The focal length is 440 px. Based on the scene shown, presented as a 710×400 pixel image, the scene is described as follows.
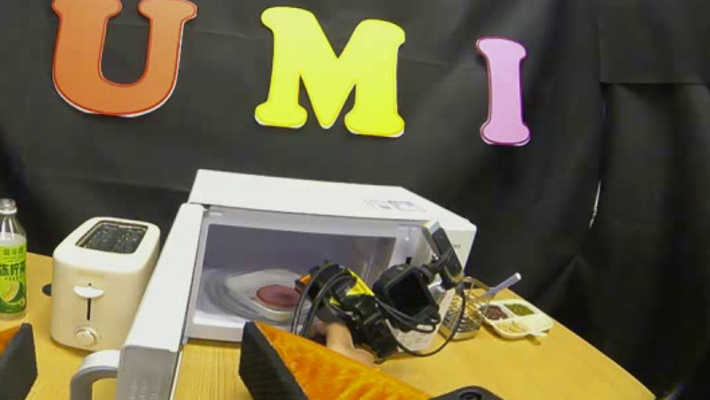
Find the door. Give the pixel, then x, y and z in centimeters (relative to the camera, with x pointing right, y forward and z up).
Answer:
(146, 371), at (-9.2, 18.3, -10.1)

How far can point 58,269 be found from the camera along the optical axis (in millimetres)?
413

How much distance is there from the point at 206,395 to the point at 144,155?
55.9cm

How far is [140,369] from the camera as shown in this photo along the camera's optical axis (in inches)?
7.14

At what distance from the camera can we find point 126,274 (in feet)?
1.44

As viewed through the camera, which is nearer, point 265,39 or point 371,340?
point 371,340

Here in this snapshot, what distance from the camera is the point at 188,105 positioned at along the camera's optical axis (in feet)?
2.58

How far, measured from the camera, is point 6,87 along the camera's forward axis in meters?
0.63

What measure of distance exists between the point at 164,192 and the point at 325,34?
513 mm

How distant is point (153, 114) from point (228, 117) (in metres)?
0.15

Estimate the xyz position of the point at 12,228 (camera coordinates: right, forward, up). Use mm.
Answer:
(-438, 432, -60)

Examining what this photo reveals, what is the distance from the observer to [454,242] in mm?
588

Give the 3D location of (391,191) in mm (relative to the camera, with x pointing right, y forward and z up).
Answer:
(68, 796, 16)

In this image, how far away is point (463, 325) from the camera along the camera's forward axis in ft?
2.38

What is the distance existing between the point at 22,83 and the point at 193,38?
387mm

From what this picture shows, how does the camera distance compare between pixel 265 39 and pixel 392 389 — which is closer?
pixel 392 389

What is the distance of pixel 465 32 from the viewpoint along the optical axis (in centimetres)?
96.8

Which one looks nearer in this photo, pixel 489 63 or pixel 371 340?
pixel 371 340
